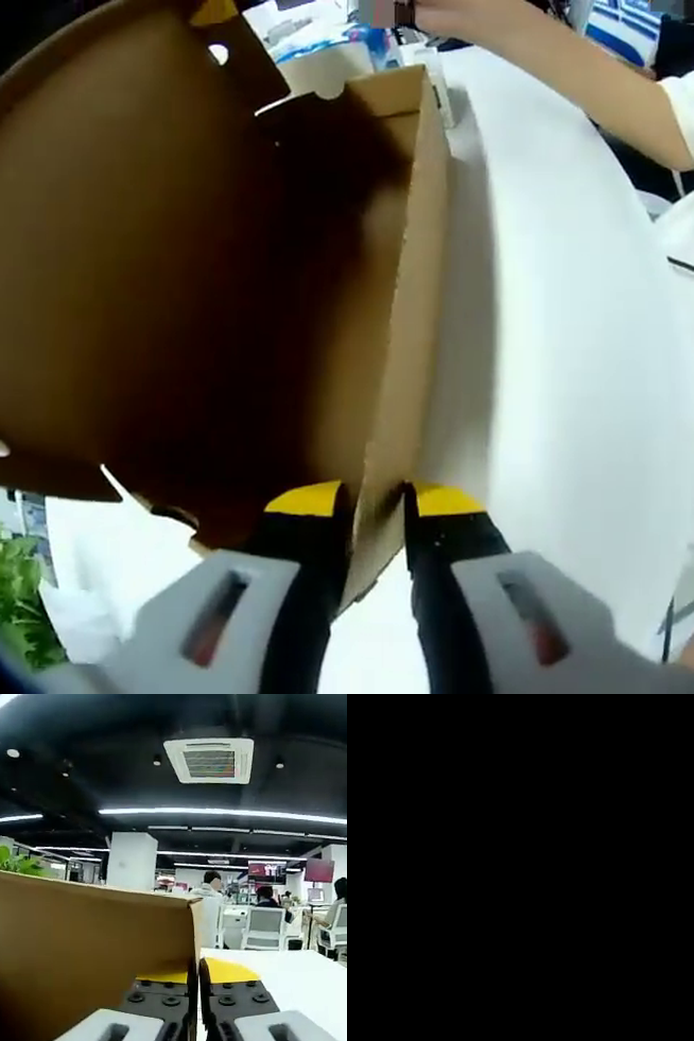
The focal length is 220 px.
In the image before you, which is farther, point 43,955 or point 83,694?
point 83,694

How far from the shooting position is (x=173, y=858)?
498.6 cm

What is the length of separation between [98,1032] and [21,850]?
6.412 m

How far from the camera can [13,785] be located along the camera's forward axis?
10.402 ft

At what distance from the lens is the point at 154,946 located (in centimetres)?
11.5

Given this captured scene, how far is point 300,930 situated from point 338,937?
1.809 metres

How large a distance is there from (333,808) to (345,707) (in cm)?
229.7

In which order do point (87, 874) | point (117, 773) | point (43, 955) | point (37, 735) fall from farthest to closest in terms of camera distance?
point (87, 874) → point (117, 773) → point (37, 735) → point (43, 955)

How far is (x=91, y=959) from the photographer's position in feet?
0.429

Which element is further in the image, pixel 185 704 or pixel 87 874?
pixel 87 874

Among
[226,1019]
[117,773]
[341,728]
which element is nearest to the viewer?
[226,1019]

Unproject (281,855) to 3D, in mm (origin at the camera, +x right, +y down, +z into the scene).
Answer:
(2490, -252, 4731)

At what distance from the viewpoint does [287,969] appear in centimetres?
62.6

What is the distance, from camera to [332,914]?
210.4cm

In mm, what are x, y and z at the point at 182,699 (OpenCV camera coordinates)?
(50, -1564, 1645)

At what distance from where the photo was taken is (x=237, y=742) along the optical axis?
193.0cm

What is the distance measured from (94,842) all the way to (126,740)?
10.314 ft

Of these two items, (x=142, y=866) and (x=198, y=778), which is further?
(x=142, y=866)

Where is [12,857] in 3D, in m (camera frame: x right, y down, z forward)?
(-0.534, -0.024, 0.597)

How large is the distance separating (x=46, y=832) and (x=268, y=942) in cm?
536.0

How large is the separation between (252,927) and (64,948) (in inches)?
99.88

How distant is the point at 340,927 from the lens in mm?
2024

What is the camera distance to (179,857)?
4.941m
